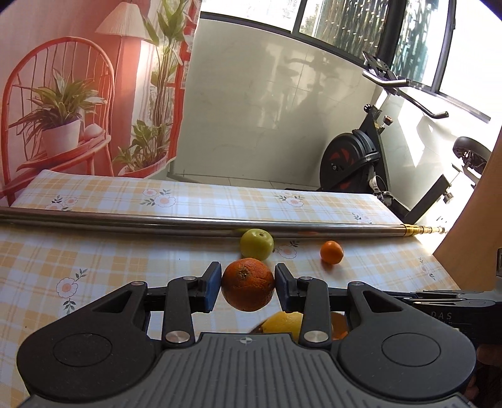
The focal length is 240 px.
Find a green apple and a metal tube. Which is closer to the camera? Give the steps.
Green apple: at (257, 243), depth ~ 31.3 cm
Metal tube: at (88, 221), depth ~ 28.4 cm
Compare the depths: 28.4 < 31.3
Closer: metal tube
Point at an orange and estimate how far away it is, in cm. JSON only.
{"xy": [248, 284], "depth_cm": 13.0}
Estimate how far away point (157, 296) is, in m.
0.089
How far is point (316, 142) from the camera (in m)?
1.538
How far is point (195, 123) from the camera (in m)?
1.278
